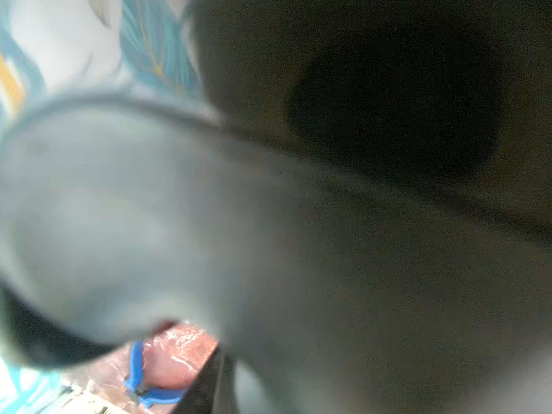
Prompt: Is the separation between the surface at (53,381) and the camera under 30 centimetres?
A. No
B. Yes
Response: A

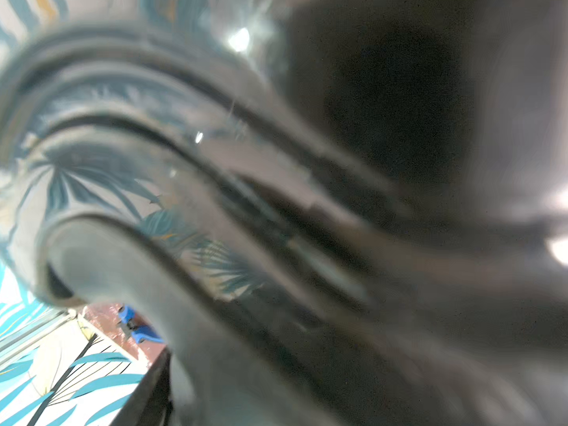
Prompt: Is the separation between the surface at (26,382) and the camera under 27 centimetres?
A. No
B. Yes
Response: A

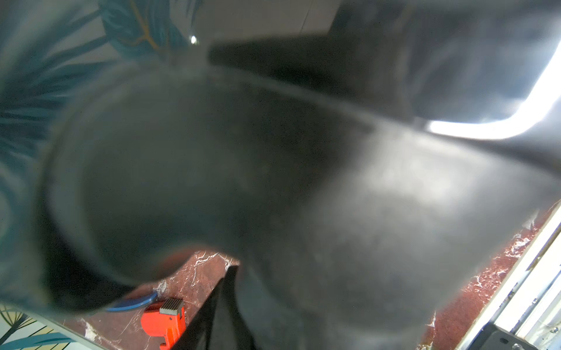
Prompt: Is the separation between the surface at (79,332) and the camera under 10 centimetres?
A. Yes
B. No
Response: B

